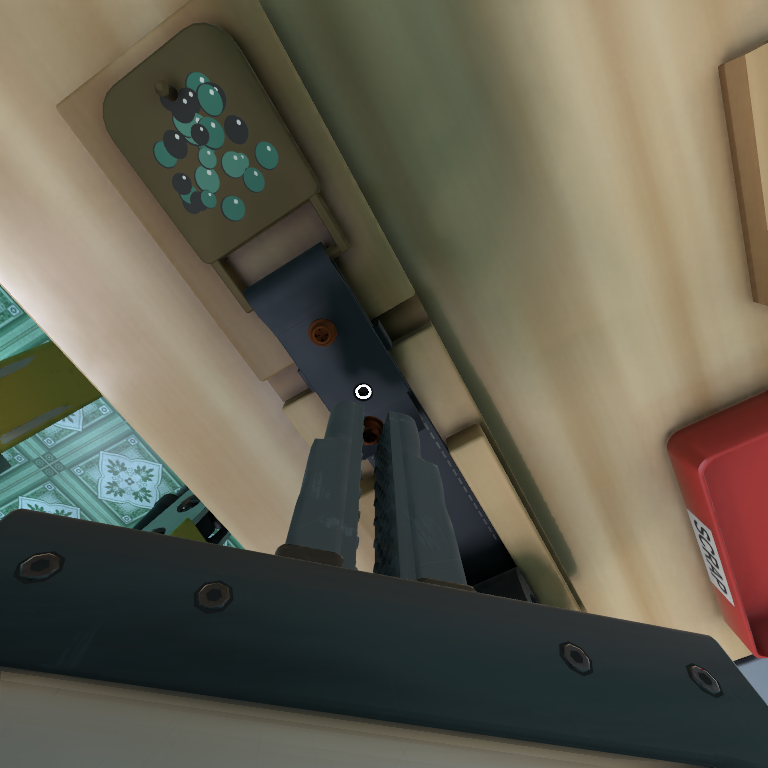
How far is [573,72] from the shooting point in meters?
0.173

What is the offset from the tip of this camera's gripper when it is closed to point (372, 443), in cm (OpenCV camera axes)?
(0.1, 0.4, -0.2)

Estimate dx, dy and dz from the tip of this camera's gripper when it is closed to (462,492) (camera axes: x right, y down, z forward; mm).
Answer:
(45, 38, 60)

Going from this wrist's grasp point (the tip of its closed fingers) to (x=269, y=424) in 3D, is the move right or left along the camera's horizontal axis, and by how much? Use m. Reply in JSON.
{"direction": "left", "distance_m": 0.058}

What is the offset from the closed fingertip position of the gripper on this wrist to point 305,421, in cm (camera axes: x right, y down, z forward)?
(-3.2, 0.1, 4.5)

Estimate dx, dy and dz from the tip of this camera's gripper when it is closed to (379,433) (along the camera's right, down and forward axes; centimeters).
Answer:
(0.4, 0.1, -0.3)

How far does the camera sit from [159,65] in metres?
0.137

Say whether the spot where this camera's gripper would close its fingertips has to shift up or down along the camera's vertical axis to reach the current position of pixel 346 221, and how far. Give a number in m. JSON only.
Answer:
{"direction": "up", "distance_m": 0.081}

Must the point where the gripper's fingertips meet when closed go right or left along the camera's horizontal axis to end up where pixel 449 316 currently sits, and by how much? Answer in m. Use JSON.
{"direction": "right", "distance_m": 0.038}

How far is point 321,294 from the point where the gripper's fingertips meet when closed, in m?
0.058

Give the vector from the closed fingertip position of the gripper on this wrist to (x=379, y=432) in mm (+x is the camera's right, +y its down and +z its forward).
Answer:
(4, 0, -3)

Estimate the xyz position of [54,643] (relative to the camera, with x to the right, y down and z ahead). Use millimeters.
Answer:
(-34, 27, 44)

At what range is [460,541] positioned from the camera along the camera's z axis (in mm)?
224

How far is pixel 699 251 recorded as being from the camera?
7.95 inches

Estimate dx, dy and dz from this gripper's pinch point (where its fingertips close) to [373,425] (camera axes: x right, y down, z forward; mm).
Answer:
(1, -2, -4)

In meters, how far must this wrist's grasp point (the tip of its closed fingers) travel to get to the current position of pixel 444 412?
0.057

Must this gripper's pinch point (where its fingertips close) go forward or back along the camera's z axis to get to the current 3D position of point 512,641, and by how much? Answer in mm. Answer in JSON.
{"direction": "back", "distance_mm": 93}
